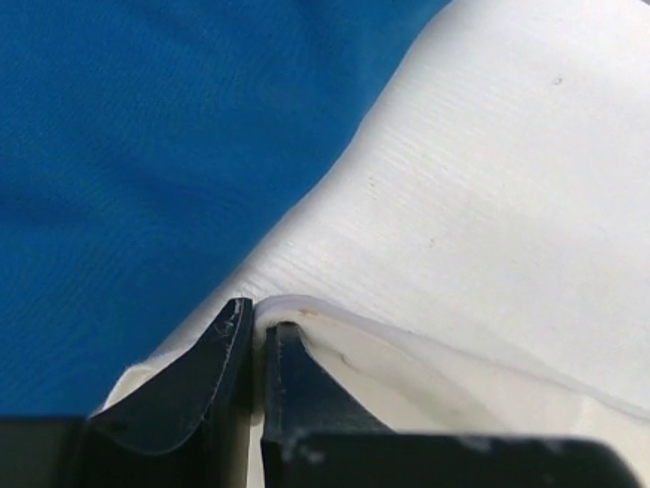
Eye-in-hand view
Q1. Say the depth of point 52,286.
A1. 17.7 centimeters

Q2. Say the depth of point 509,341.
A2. 24.3 centimeters

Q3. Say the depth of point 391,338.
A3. 22.9 centimeters

